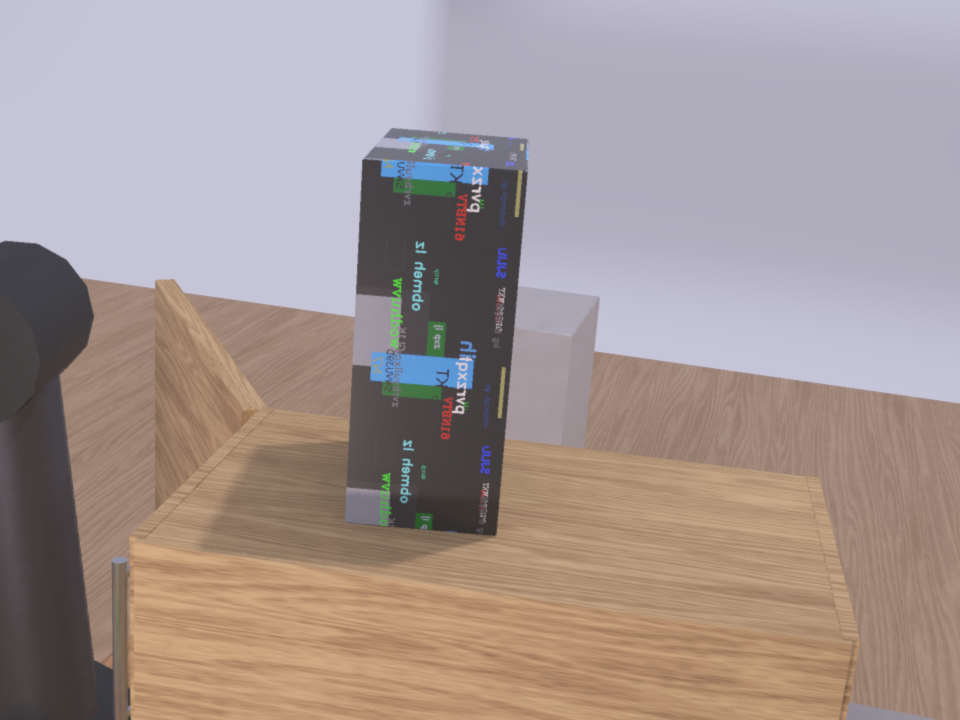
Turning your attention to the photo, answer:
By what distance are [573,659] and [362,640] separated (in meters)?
0.083

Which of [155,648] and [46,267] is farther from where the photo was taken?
[46,267]

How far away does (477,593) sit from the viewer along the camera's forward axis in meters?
0.488

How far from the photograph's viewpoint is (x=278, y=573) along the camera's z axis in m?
0.499

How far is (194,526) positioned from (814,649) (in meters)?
0.250

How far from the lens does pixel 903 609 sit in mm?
3059

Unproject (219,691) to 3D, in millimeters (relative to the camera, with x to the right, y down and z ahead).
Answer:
(-106, 135, 519)

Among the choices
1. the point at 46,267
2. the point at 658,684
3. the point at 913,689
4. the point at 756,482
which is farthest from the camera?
the point at 913,689

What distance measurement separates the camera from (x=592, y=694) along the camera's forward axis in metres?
0.492

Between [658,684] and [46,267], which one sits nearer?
[658,684]

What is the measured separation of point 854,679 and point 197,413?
2.274m

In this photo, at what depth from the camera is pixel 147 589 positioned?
0.511 metres

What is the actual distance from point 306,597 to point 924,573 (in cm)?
304.7

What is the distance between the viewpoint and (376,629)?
0.499 metres

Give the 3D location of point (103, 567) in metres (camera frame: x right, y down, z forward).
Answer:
(-0.874, 0.482, 2.956)

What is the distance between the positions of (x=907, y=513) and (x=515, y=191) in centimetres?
340.4

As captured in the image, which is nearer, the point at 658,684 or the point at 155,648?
the point at 658,684

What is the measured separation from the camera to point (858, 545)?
11.145 ft

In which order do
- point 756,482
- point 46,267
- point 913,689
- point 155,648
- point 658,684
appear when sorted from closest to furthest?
point 658,684 → point 155,648 → point 756,482 → point 46,267 → point 913,689

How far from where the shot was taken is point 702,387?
15.199 feet

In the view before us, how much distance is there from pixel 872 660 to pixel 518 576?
2.528 meters

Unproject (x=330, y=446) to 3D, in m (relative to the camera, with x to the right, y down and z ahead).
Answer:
(-0.073, 0.042, 0.620)

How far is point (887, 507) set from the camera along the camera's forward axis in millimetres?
3667
